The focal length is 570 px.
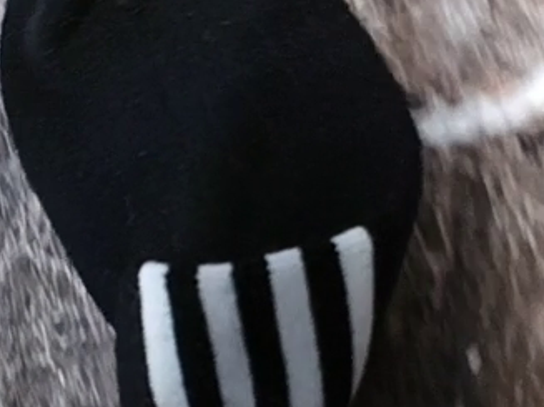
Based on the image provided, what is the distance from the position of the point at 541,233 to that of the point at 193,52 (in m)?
0.066

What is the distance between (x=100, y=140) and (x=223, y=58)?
3.3 centimetres

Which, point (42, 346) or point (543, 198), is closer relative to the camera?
point (543, 198)

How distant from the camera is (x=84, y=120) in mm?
116

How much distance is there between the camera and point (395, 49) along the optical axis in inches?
3.36

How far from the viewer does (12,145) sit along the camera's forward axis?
0.145m

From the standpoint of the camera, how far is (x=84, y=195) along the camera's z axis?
0.116 meters

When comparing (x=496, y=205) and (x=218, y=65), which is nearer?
(x=496, y=205)

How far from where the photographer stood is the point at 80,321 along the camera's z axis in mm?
125

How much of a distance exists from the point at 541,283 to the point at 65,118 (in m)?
0.100

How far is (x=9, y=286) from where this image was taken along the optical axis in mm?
144

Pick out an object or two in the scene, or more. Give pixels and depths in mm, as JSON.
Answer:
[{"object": "black sock", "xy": [207, 103], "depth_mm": 96}]

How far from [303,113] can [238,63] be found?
16 mm

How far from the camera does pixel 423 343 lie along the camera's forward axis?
8.1 cm

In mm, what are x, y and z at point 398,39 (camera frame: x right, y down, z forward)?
(20, -26, 85)

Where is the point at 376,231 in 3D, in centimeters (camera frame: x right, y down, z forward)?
(1.4, 0.4, 7.7)

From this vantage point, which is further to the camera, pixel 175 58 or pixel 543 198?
pixel 175 58

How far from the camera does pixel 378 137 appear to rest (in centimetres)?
8.2
